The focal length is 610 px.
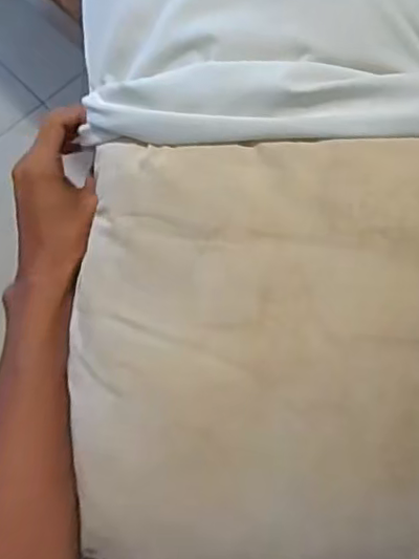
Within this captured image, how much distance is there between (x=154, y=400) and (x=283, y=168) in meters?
0.169

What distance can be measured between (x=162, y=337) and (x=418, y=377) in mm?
164

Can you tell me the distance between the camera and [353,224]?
37.6 cm

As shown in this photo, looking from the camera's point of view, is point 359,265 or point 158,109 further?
point 158,109

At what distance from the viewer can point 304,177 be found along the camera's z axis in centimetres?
37.9

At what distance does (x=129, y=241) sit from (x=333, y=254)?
14.2 centimetres

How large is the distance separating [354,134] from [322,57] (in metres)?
0.058

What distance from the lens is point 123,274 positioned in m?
0.434

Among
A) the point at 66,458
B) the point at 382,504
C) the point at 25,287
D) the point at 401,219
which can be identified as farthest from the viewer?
the point at 25,287

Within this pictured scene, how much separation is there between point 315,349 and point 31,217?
257mm

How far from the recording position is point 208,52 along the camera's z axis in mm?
407

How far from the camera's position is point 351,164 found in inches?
14.67

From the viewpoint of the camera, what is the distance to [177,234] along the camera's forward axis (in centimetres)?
41.6

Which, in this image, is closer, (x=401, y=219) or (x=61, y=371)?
(x=401, y=219)

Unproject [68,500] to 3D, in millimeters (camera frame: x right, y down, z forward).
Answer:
(-89, 142, 456)

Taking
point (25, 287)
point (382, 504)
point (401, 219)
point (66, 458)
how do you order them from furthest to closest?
point (25, 287) → point (66, 458) → point (382, 504) → point (401, 219)

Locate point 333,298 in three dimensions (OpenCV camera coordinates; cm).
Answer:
(7.9, 1.1, 38.1)

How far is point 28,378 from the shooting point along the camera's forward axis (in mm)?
476

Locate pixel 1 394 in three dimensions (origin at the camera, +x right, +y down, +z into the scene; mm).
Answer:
(-143, 77, 485)

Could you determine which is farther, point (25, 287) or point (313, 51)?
point (25, 287)

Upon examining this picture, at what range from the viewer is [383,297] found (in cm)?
37.7

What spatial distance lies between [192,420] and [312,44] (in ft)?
0.838

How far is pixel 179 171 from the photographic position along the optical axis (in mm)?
422
